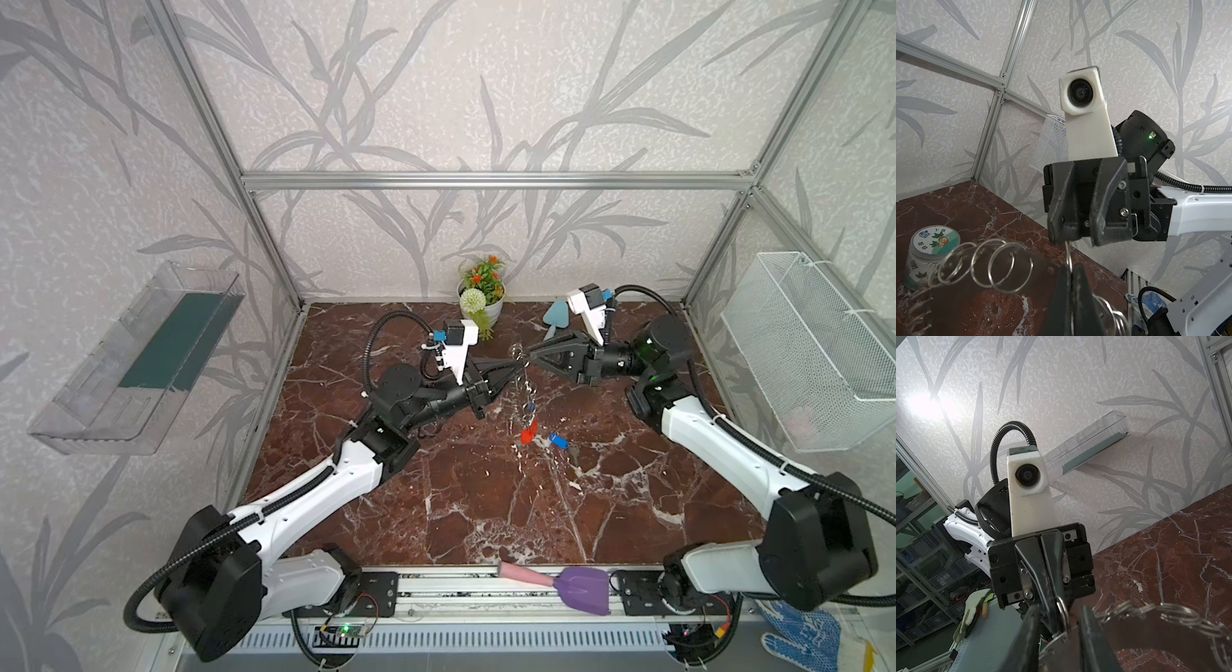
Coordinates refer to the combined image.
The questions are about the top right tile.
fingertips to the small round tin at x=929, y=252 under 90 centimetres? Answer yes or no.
yes
